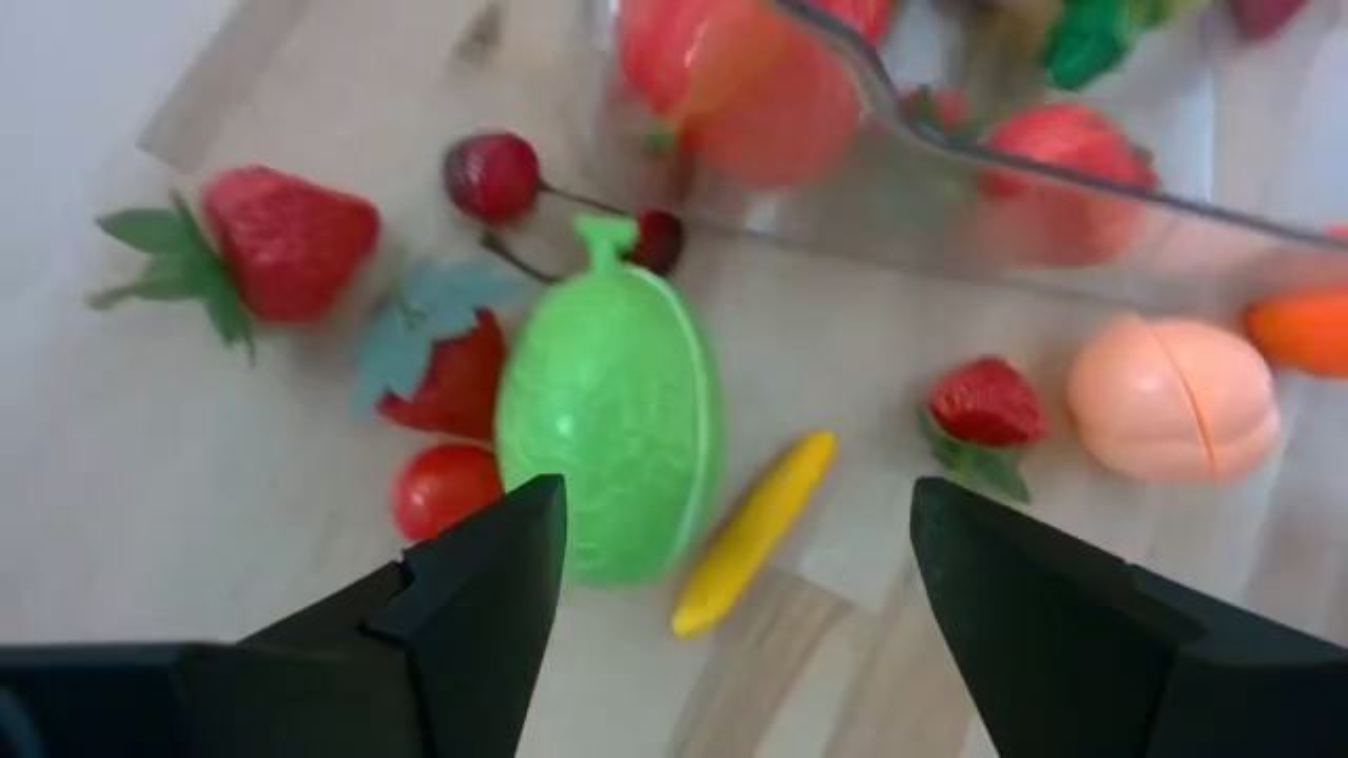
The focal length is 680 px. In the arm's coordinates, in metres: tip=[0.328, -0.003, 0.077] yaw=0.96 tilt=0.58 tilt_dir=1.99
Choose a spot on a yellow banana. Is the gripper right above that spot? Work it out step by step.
Yellow banana: at (752, 525)
Going straight down, the gripper lands at: (680, 499)
Offset right in the picture ≈ 0.032 m
Offset up in the picture ≈ -0.008 m
Picture right, in the arm's axes = (cos(yaw), sin(yaw)) = (cos(0.96), sin(0.96)) = (0.574, 0.819)
Picture up, in the arm's axes = (-sin(yaw), cos(yaw)) = (-0.819, 0.574)
Move = offset right × picture right + offset up × picture up = 0.032 × (0.574, 0.819) + (-0.008) × (-0.819, 0.574) = (0.025, 0.022) m
Goal = tip + move = (0.328, -0.003) + (0.025, 0.022) = (0.353, 0.019) m
Length of the move = √(0.025² + 0.022²) = 0.033 m
Lined up (within 0.02 m)? 0.033 ≥ 0.02, so no
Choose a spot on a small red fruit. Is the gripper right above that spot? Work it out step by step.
Small red fruit: at (441, 489)
Going straight down, the gripper lands at: (680, 499)
Offset right in the picture ≈ -0.046 m
Offset up in the picture ≈ 0.002 m
Picture right, in the arm's axes = (cos(yaw), sin(yaw)) = (cos(0.96), sin(0.96)) = (0.574, 0.819)
Picture up, in the arm's axes = (-sin(yaw), cos(yaw)) = (-0.819, 0.574)
Move = offset right × picture right + offset up × picture up = -0.046 × (0.574, 0.819) + 0.002 × (-0.819, 0.574) = (-0.028, -0.037) m
Goal = tip + move = (0.328, -0.003) + (-0.028, -0.037) = (0.300, -0.040) m
Length of the move = √((-0.028)² + (-0.037)²) = 0.046 m
Lined up (within 0.02 m)? 0.046 ≥ 0.02, so no
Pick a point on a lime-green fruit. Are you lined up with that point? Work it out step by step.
Lime-green fruit: at (611, 411)
Going straight down, the gripper lands at: (680, 499)
Offset right in the picture ≈ -0.015 m
Offset up in the picture ≈ 0.018 m
Picture right, in the arm's axes = (cos(yaw), sin(yaw)) = (cos(0.96), sin(0.96)) = (0.574, 0.819)
Picture up, in the arm's axes = (-sin(yaw), cos(yaw)) = (-0.819, 0.574)
Move = offset right × picture right + offset up × picture up = -0.015 × (0.574, 0.819) + 0.018 × (-0.819, 0.574) = (-0.023, -0.002) m
Goal = tip + move = (0.328, -0.003) + (-0.023, -0.002) = (0.305, -0.005) m
Length of the move = √((-0.023)² + (-0.002)²) = 0.023 m
Lined up (within 0.02 m)? 0.023 ≥ 0.02, so no
